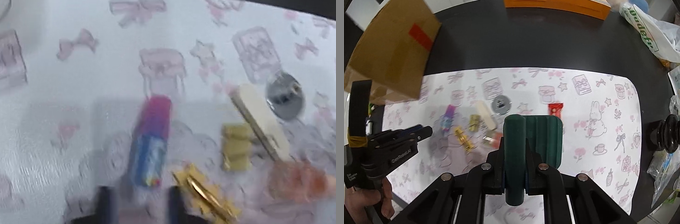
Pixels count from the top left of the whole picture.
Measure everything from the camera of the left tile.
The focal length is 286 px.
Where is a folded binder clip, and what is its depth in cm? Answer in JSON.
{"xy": [237, 147], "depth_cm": 18.9}
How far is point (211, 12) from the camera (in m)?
0.208
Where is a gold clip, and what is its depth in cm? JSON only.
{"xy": [206, 193], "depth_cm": 18.4}
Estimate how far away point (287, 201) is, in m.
0.196
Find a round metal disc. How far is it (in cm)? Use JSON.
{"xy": [285, 95], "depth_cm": 20.1}
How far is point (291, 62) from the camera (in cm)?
21.3
